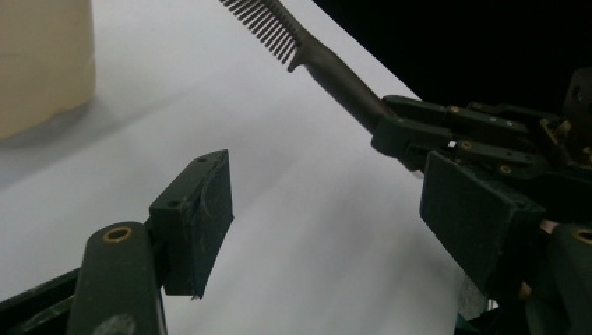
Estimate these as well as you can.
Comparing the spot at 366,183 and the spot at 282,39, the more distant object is the spot at 366,183.
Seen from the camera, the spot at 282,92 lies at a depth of 12.1 inches.
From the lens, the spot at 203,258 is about 3.0 inches away.
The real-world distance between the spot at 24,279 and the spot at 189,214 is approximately 6.0 inches.
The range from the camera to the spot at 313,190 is 10.5 inches.
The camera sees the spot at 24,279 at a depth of 6.1 inches.
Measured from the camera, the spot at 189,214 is 2.7 inches away.
